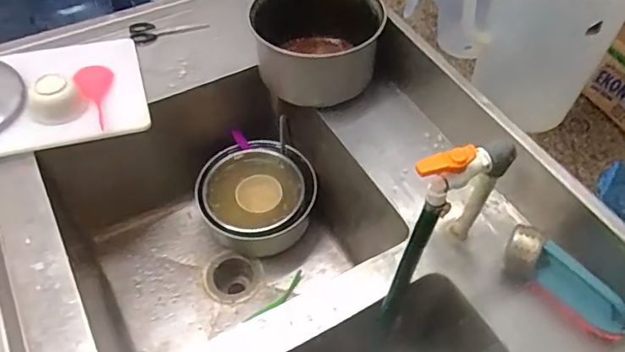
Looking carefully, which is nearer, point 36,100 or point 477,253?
point 477,253

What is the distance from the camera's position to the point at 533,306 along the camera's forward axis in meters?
0.718

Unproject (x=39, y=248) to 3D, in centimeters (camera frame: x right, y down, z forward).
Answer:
(-39.6, 10.5, 75.9)

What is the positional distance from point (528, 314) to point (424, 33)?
0.596 meters

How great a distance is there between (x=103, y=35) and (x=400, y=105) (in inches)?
24.37

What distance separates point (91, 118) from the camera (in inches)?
34.74

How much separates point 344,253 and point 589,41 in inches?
23.09

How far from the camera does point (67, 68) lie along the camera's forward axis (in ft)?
3.200

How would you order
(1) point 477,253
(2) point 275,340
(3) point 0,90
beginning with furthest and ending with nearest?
(3) point 0,90, (1) point 477,253, (2) point 275,340

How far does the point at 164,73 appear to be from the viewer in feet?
3.262

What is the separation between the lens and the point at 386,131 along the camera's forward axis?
894mm

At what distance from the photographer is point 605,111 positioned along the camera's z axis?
2.906 feet

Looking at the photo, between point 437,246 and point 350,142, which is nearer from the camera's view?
point 437,246

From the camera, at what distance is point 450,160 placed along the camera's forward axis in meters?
0.531

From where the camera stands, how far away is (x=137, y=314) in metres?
1.007

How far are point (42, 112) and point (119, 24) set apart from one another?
294 mm

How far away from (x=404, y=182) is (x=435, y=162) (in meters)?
0.315

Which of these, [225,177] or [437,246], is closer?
[437,246]

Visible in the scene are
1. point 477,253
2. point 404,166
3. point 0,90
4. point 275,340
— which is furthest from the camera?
point 0,90

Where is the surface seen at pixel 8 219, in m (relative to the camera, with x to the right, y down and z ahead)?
(-0.458, 0.066, 0.790)

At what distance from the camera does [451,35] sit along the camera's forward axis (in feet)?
3.341

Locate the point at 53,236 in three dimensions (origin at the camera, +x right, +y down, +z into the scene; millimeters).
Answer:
(-383, 90, 775)

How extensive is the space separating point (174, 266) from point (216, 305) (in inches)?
5.11
